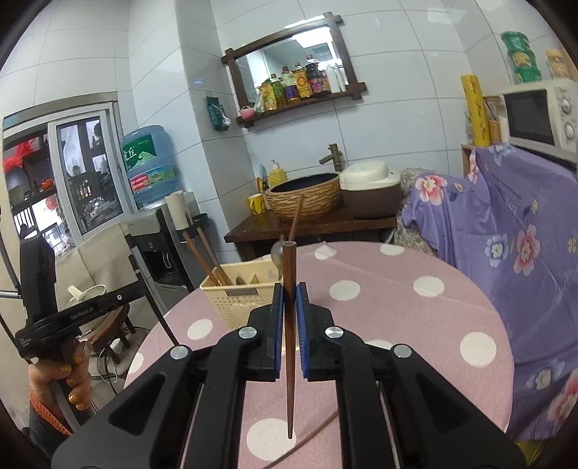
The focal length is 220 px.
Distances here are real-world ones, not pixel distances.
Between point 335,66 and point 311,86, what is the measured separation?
0.659 ft

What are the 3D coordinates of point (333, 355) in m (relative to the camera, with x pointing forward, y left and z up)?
(0.073, -0.017, -0.046)

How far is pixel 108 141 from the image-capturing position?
88.3 centimetres

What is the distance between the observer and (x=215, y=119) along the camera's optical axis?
1.002 meters

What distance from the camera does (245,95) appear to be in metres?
1.159

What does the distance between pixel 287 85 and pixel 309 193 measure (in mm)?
657

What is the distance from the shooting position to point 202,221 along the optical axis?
1.033 m

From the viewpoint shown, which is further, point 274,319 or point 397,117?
point 397,117

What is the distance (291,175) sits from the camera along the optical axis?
1314 millimetres

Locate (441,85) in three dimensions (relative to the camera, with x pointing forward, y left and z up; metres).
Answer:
(0.784, -0.822, 0.800)

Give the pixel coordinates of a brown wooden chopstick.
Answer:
(289,267)

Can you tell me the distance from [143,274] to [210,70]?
1261 mm

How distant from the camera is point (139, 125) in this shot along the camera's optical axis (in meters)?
1.042

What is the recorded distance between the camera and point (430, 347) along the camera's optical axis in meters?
0.265

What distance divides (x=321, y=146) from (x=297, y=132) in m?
0.165

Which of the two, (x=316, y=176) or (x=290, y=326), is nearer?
(x=290, y=326)

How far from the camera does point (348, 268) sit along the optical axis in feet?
1.790

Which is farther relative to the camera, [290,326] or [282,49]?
[282,49]
